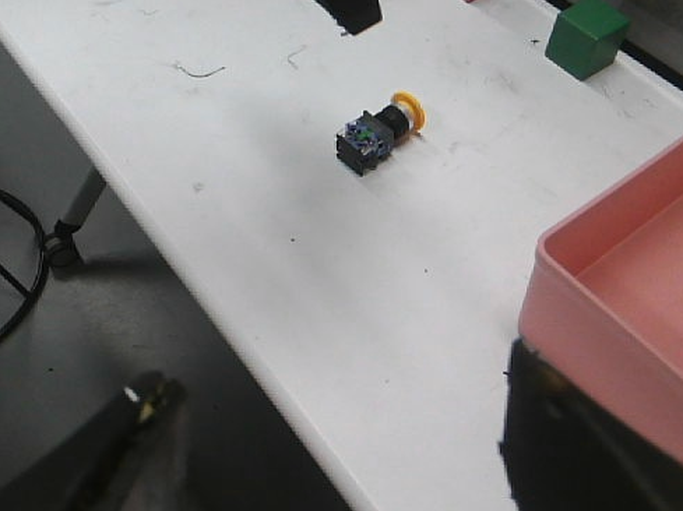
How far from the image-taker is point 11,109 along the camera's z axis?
1.658 metres

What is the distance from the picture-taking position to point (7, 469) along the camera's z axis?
117.2 cm

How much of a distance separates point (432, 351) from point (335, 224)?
130 mm

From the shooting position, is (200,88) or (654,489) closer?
(654,489)

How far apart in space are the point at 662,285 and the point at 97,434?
0.507 metres

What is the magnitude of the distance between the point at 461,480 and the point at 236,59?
1.409ft

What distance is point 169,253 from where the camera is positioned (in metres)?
0.531

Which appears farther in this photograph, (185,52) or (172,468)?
(185,52)

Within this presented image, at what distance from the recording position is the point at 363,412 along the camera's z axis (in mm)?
461

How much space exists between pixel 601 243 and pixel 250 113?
0.314 meters

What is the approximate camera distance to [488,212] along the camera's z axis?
0.562 metres

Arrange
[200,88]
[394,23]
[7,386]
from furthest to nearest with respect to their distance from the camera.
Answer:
[7,386] → [394,23] → [200,88]

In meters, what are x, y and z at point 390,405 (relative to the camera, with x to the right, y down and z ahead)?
(0.033, 0.100, 0.464)

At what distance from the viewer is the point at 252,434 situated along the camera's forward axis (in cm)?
122.1

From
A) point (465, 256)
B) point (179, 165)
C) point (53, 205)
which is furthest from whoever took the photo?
point (53, 205)

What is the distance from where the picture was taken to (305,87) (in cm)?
63.7

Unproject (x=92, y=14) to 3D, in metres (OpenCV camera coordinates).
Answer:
(-0.248, -0.240, 0.677)

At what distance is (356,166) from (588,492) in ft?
1.641

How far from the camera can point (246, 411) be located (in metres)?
1.245

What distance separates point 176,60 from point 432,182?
273 millimetres

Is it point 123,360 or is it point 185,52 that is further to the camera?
point 123,360

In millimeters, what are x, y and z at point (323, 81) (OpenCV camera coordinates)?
(-17, -164, 641)

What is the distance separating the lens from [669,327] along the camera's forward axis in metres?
0.500
